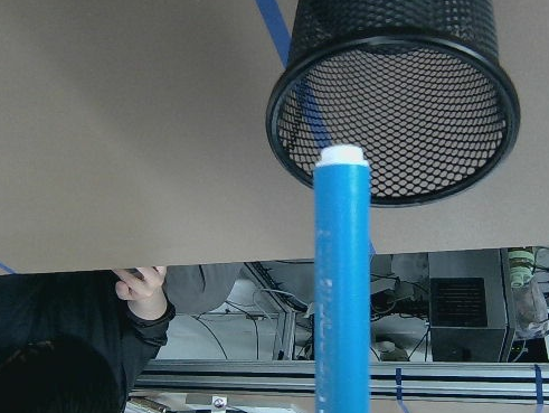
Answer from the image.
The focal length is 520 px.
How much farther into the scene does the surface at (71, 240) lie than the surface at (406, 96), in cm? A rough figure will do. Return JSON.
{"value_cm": 27}
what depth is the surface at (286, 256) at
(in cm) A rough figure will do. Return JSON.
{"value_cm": 48}
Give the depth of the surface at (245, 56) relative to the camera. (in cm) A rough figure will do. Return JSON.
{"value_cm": 29}
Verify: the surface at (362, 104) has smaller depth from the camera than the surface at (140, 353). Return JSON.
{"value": true}
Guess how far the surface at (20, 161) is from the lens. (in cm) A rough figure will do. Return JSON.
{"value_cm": 41}
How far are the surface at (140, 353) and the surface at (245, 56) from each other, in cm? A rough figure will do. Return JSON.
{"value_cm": 90}
